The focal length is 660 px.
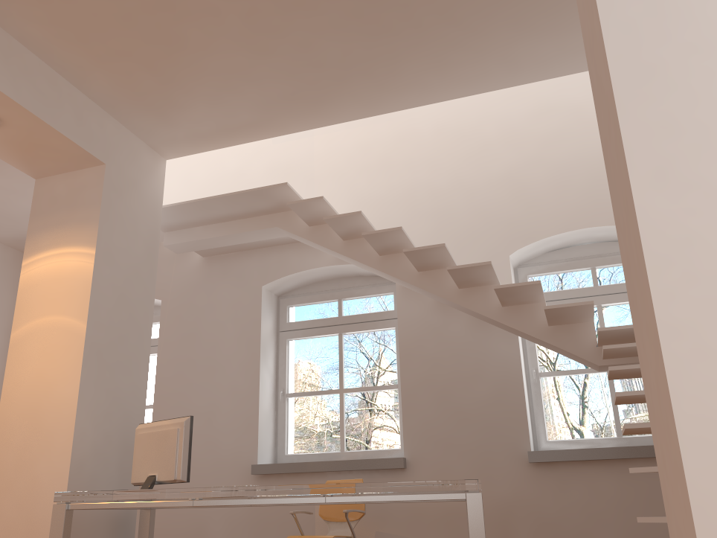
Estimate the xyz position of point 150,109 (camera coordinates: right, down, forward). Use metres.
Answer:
(-1.51, -1.16, 4.79)

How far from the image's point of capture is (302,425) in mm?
7879

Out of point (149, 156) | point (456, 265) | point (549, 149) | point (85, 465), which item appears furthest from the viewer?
point (549, 149)

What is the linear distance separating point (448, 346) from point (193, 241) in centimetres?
240

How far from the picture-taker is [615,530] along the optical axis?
4653 millimetres

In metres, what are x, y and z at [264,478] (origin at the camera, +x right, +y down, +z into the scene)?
(-0.80, 1.78, 5.60)

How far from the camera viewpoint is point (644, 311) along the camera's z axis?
4.79ft

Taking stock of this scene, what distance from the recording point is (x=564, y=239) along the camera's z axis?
5584mm

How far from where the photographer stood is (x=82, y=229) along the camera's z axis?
4.59 metres

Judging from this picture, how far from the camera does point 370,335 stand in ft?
26.1

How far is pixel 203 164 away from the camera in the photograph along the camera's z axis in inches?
273

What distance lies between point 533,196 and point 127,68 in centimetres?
336

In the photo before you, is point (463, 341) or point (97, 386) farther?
point (463, 341)

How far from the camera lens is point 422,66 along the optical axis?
441 centimetres

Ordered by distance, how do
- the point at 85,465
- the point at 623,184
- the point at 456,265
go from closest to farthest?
the point at 623,184, the point at 85,465, the point at 456,265

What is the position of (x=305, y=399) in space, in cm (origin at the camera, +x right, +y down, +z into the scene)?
(-64, 157, 797)

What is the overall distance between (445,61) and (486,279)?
4.98 ft

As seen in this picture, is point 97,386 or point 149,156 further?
point 149,156

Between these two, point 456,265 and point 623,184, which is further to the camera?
point 456,265

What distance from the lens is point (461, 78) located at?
4.54m

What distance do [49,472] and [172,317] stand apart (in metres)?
2.52

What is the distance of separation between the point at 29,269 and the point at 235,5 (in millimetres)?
2360

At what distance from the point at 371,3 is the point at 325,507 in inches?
138
